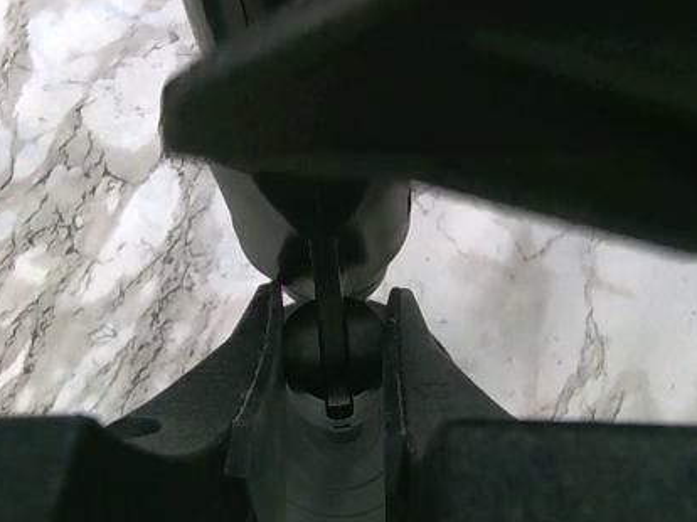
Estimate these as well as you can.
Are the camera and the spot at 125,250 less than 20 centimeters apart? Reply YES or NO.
NO
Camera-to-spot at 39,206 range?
roughly 31.1 centimeters
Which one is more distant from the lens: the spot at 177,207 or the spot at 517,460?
the spot at 177,207
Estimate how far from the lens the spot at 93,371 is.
roughly 28.7 centimeters
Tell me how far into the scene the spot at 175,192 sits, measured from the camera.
roughly 32.0 centimeters
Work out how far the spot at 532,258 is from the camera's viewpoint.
roughly 32.8 centimeters
